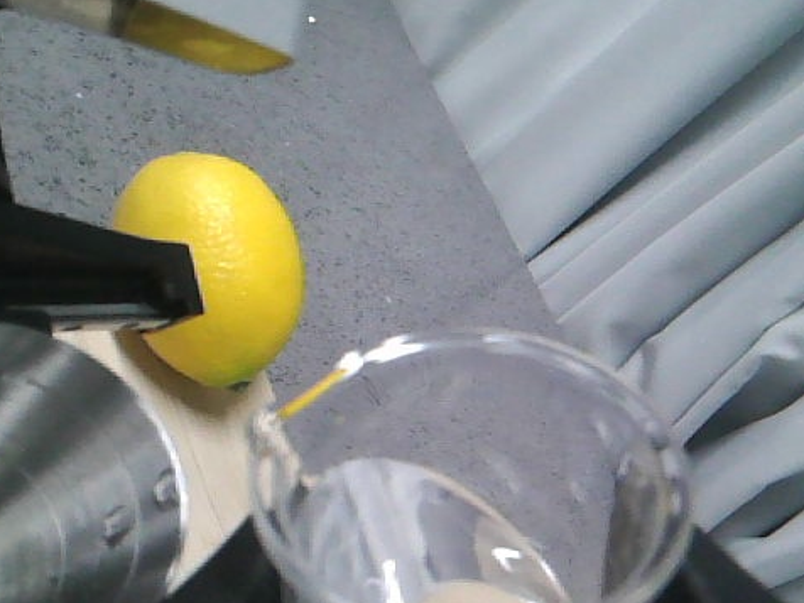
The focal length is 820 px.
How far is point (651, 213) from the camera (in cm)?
59.2
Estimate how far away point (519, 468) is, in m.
0.118
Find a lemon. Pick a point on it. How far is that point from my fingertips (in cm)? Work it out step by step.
Where the fingertips would meet: at (475, 549), depth ≈ 11.7 cm
Lemon: at (206, 203), depth ≈ 27.8 cm
Ahead = object depth − fingertip depth = 27.8 − 11.7 = 16.1 cm
Right of the fingertips ≈ -8.9 cm
Down from the fingertips ≈ -7.2 cm
Straight-line distance = √(ahead² + right² + down²) = √(16.1² + (-8.9)² + (-7.2)²) = 19.8 cm
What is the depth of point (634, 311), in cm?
60.0
